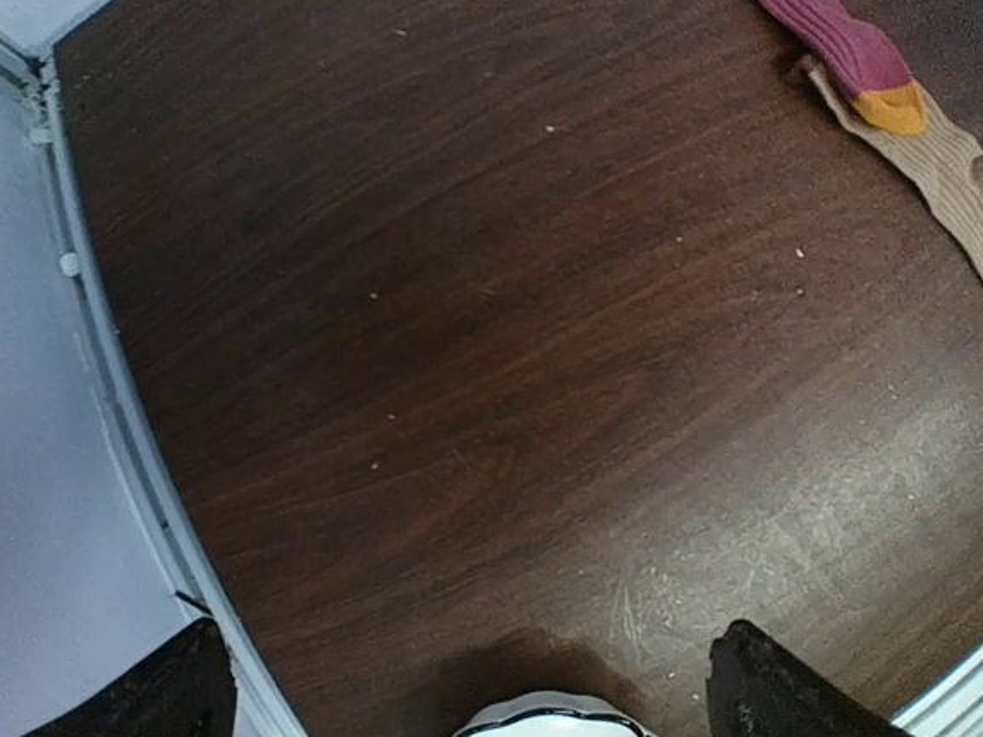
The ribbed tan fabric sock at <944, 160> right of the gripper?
Yep.
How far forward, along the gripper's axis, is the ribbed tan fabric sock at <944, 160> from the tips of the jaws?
It's 242 millimeters.
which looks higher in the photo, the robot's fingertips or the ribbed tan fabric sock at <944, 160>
In the photo, the ribbed tan fabric sock at <944, 160> appears higher than the robot's fingertips.
